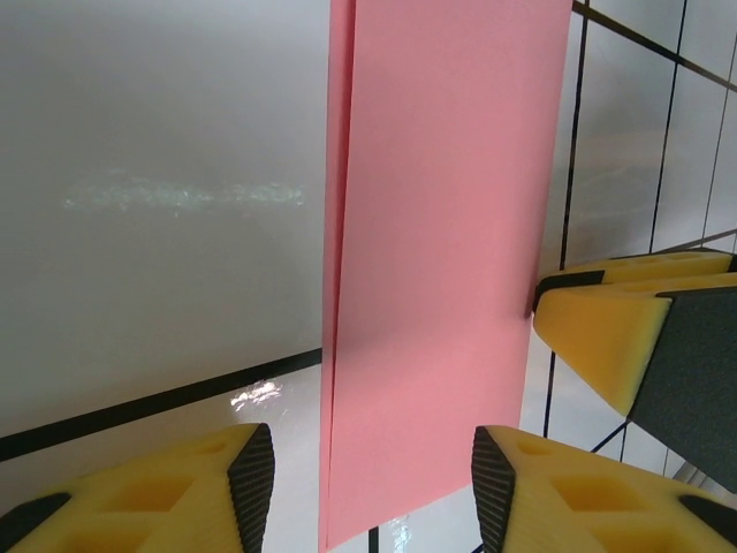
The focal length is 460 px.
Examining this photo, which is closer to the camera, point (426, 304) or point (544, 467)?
point (544, 467)

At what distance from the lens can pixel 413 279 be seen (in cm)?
12.6

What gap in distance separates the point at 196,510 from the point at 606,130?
0.199 metres

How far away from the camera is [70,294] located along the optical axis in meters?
0.073

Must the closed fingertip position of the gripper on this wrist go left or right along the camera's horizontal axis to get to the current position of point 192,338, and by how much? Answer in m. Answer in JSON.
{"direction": "left", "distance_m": 0.035}

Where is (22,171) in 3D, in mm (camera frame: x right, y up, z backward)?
(-51, 16, -67)

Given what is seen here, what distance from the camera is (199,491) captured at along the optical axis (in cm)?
6.6

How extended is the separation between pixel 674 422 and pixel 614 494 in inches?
2.78

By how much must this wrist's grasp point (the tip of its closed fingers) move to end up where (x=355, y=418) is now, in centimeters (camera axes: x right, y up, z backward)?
(-0.4, -0.3, -2.7)

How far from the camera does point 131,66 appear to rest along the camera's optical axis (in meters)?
0.074

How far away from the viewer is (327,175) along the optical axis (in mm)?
102

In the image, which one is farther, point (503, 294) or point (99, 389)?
point (503, 294)

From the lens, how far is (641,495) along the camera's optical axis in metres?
0.064

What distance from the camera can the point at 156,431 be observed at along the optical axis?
0.086 m

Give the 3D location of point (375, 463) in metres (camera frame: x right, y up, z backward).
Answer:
(0.003, -0.052, -0.129)

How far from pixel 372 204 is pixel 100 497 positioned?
7.9 cm

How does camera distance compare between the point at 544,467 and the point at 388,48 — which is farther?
the point at 388,48

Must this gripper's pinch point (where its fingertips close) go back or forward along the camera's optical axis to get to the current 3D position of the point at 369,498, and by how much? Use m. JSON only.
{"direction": "forward", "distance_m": 0.036}

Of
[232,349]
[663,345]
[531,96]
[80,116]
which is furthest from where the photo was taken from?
[531,96]

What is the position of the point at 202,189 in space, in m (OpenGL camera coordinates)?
(-0.031, 0.017, -0.084)

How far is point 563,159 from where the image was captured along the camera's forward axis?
168mm

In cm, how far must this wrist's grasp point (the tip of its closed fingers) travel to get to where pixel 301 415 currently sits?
2.3

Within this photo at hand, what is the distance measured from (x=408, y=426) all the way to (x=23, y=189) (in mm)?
110

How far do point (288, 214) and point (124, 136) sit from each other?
34 millimetres

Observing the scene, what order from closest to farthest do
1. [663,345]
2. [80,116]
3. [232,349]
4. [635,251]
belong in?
[80,116] → [232,349] → [663,345] → [635,251]

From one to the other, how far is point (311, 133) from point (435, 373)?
8.1 cm

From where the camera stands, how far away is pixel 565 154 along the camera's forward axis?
0.169 m
